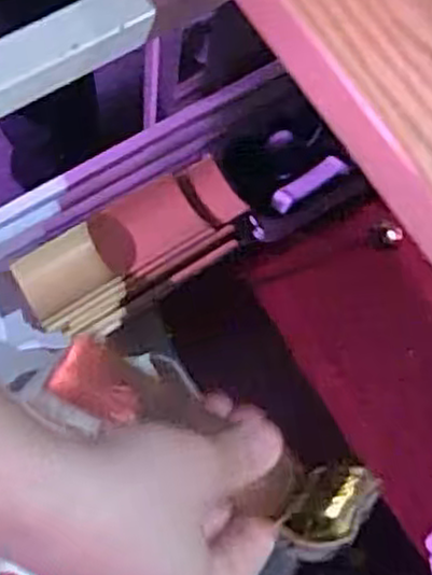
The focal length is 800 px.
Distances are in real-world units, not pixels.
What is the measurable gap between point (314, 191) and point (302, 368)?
0.162 meters

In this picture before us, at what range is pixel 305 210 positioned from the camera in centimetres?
74.4

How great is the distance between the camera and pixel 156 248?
67.0 centimetres

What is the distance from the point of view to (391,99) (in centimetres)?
34.9

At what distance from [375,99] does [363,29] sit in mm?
35

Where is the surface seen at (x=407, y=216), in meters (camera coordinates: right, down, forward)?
(0.085, -0.032, 0.365)

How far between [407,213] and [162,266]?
33.3 centimetres

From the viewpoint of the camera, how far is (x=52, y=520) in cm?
26.5

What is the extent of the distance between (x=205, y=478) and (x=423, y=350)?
19.31 inches

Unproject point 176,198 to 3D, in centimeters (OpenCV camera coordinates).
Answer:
(-3.4, -7.7, 68.3)

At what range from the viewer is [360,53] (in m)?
0.354

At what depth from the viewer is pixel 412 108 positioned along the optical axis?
34.9 centimetres

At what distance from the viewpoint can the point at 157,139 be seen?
0.691 metres

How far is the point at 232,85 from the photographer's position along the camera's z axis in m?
0.678

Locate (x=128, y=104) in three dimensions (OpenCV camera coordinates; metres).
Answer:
(-0.111, -0.234, 0.999)

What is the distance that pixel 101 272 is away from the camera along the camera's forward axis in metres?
0.662
